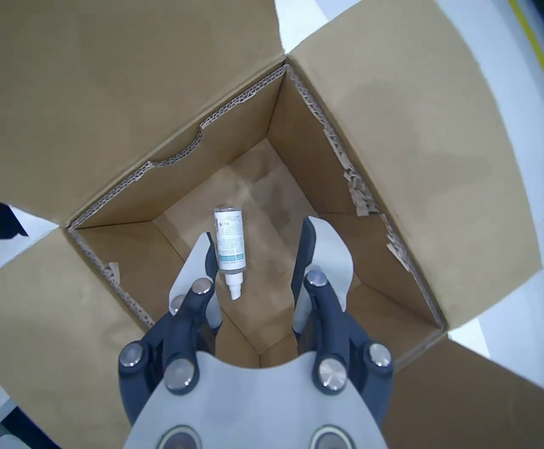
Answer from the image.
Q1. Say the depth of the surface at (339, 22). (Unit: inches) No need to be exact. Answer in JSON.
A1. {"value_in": 6}

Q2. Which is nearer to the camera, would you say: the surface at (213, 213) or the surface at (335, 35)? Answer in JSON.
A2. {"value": "surface at (335, 35)"}

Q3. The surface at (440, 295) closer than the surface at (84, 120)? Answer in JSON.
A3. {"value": false}

